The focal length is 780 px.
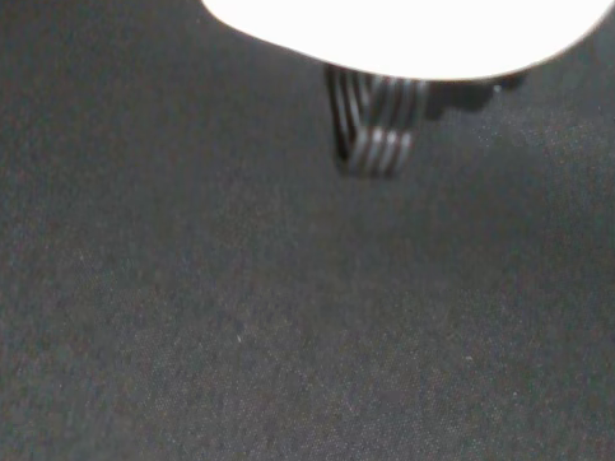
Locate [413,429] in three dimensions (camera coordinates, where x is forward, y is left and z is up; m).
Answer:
(0.208, -0.028, -0.053)

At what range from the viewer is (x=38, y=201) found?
0.217 meters

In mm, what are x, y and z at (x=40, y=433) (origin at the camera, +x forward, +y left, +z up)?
(216, 74, -56)

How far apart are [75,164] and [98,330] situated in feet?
0.152

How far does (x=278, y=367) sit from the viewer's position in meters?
0.211

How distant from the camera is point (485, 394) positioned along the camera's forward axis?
206mm

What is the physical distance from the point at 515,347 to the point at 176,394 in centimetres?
9.2

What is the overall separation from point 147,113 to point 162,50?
1.8cm

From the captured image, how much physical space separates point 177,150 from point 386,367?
0.269ft

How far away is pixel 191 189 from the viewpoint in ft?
0.700

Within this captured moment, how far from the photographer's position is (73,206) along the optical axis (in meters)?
0.216

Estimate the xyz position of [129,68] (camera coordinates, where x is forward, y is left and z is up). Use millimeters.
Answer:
(215, 49, 45)

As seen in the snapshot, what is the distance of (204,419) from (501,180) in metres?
0.103

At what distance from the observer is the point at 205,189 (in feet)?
0.699

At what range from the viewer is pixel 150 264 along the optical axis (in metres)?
0.214

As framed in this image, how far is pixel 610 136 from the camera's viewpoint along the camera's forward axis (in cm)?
20.4

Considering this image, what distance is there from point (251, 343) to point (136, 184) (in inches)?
2.13

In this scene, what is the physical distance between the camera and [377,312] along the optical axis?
0.685 feet
